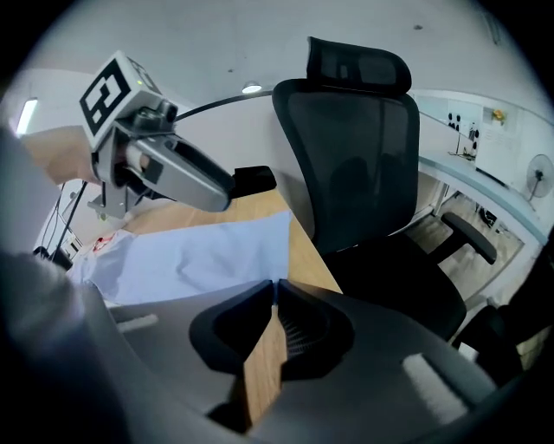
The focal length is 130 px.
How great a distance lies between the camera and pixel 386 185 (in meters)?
0.334

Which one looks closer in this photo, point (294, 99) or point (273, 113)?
point (294, 99)

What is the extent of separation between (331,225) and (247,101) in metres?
0.457

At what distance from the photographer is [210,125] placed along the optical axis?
12.47 inches

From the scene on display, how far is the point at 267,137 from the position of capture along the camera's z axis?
0.377 meters

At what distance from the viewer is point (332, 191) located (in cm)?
34.3

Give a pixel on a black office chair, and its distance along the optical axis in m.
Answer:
(363, 147), 0.298 m

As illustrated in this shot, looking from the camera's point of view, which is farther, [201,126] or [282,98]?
[201,126]

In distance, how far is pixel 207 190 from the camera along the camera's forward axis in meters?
0.108

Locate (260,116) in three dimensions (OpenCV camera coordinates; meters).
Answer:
(-0.050, -0.302, 0.337)

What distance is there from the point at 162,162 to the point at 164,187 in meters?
0.021

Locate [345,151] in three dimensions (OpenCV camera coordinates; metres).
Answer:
(0.183, -0.174, 0.304)

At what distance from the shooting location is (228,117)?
318 mm

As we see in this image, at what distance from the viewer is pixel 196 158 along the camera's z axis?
158mm

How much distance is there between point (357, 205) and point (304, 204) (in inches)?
8.93

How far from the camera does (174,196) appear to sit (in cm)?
9.9

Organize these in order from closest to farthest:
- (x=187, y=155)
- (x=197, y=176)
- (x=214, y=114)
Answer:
(x=197, y=176) → (x=187, y=155) → (x=214, y=114)

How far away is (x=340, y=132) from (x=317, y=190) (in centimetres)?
16.8
